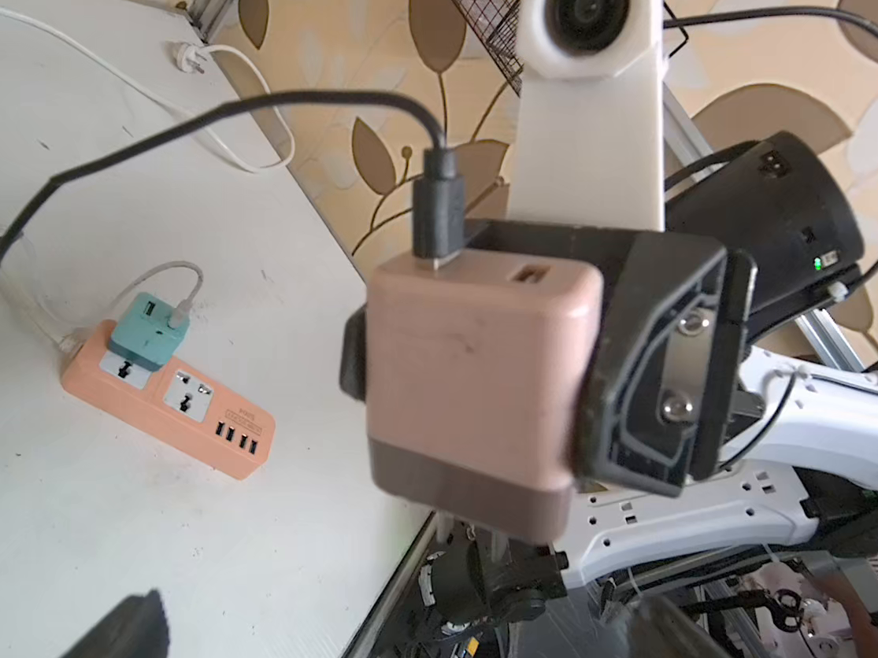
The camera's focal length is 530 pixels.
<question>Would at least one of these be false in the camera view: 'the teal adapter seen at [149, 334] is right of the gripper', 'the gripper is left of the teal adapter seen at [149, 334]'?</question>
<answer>yes</answer>
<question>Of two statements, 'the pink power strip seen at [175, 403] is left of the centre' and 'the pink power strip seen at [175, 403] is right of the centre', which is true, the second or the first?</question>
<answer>the first</answer>
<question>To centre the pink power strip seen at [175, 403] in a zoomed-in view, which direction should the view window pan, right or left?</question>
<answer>left</answer>
